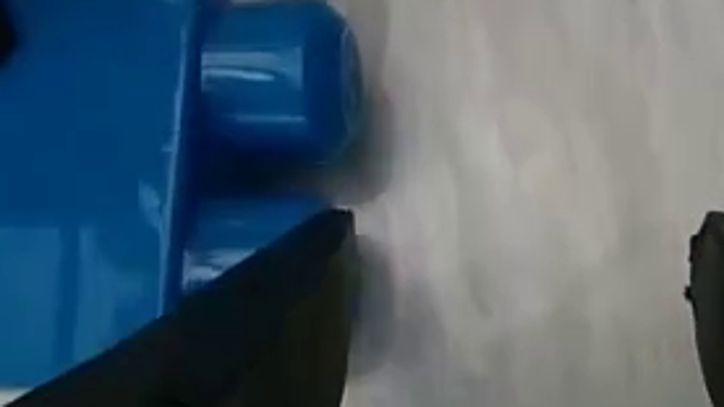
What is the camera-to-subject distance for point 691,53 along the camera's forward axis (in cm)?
14.5

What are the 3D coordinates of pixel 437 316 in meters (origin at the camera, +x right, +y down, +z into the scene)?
(0.013, 0.019, 0.144)

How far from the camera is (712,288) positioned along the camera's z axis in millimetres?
93

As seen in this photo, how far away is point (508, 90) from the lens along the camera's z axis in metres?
0.150

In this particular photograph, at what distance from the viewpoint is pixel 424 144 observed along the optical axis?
15.1 centimetres

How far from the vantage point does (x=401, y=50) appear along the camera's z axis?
0.156 m

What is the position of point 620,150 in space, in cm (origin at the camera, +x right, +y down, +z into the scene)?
(4.5, -0.9, 14.4)

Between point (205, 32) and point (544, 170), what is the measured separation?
62 mm

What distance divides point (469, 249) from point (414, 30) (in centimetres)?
4.3

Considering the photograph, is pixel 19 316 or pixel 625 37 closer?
pixel 19 316

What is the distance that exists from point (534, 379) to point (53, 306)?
7.4 centimetres

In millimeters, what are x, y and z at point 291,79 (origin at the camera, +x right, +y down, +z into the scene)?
(-10, -18, 121)

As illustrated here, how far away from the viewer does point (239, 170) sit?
0.453 feet

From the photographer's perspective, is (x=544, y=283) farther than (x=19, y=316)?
Yes

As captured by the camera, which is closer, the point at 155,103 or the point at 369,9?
the point at 155,103

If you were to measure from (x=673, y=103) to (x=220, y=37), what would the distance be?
0.078 meters

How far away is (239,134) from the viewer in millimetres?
125

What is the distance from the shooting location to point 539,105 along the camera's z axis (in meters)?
0.148

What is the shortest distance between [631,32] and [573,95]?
0.016 metres

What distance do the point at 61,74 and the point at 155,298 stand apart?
3.7cm

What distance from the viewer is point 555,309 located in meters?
0.141
